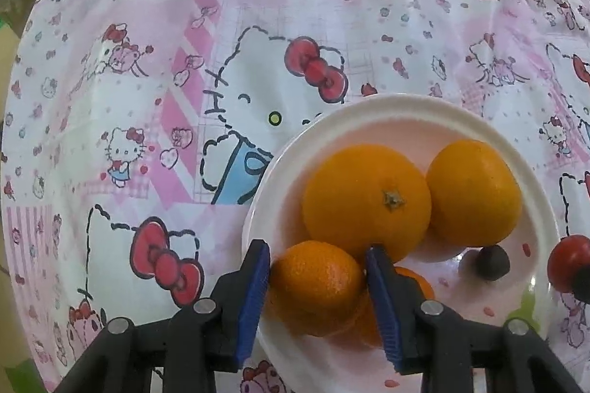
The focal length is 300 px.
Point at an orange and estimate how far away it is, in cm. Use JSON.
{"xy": [367, 196], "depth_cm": 12.4}
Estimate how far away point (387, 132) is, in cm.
18.0
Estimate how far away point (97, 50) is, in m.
0.166
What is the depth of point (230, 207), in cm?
15.6
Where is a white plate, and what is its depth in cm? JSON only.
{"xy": [354, 385], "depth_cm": 12.4}
